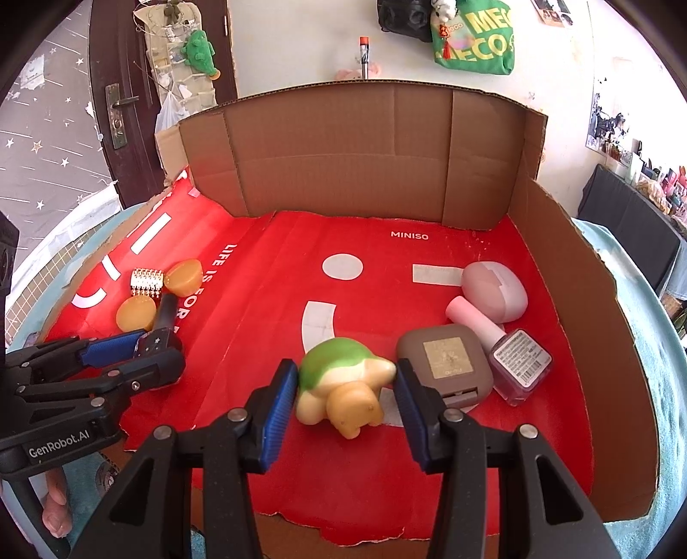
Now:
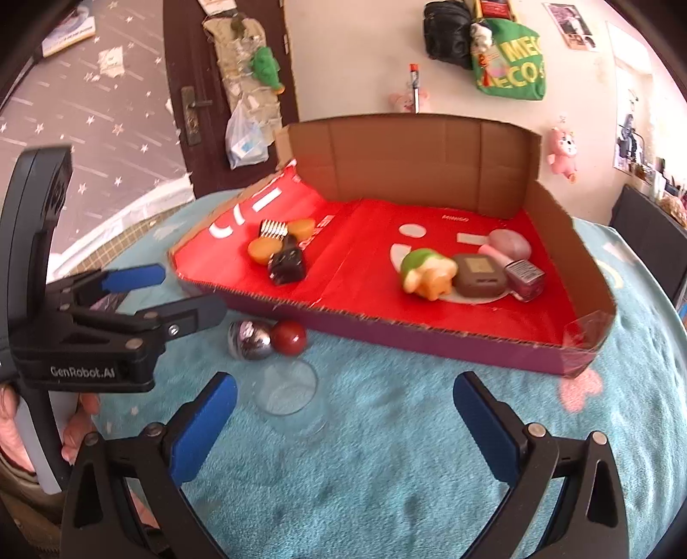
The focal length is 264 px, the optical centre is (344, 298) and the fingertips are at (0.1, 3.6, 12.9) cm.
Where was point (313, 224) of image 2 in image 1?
[198, 271]
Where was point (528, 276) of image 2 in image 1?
[528, 371]
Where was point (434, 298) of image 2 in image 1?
[353, 434]
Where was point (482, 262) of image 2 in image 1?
[454, 348]
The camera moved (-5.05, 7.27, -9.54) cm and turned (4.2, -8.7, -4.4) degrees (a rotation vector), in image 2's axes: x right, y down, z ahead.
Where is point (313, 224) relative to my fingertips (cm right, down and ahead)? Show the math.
In image 1: (198, 271)
Lens distortion: too large to triangulate
Depth by eye ≈ 30.5 cm
Right of the camera ≈ -3.7 cm
Down from the camera ≈ -8.8 cm
From the fingertips = (right, down, depth) − fingertips = (-3.7, -8.8, 30.5) − (0.1, 3.6, 12.9) = (-3.8, -12.4, 17.6) cm
Would the fingertips close on that exact spot? no
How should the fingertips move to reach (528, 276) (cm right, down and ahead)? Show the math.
In image 1: (528, 371)
Lens distortion: too large to triangulate
Depth by eye ≈ 18.7 cm
Right of the camera ≈ 15.9 cm
Down from the camera ≈ -1.9 cm
From the fingertips = (right, down, depth) − fingertips = (15.9, -1.9, 18.7) − (0.1, 3.6, 12.9) = (15.8, -5.5, 5.8) cm
Would the fingertips close on that exact spot? no
